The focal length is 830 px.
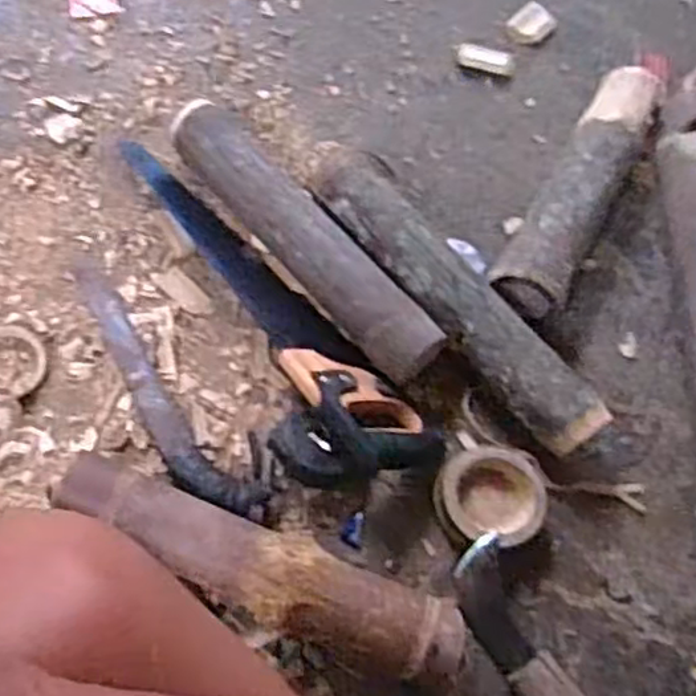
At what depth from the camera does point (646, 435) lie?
0.841 metres

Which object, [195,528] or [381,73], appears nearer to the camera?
[195,528]

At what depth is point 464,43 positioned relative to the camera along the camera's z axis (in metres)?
1.004

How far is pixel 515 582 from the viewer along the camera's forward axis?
0.745m

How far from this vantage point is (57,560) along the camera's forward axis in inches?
12.18

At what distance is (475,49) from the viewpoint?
3.283 ft

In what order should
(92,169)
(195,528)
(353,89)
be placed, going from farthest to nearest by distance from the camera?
1. (353,89)
2. (92,169)
3. (195,528)

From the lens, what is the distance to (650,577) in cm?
78.3

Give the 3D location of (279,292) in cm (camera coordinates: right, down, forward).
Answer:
(-7.2, -5.8, 84.8)

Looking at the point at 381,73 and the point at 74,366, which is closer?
the point at 74,366

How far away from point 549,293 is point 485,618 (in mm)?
305

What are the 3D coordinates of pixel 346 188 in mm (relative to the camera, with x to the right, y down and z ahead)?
(-3, -161, 834)

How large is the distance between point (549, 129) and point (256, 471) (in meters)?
0.528

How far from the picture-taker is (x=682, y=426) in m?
0.835

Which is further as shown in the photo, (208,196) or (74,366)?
(208,196)

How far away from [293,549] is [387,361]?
201 millimetres

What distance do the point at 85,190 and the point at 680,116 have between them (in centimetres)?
64.6

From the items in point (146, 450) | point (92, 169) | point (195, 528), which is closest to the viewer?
point (195, 528)

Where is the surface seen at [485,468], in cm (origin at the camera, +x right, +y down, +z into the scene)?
(12.0, 10.6, 76.1)

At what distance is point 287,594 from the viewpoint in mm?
662

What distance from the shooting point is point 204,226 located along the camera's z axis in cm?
87.2

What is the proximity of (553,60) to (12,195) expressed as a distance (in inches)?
25.68

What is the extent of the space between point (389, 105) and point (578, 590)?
1.815ft
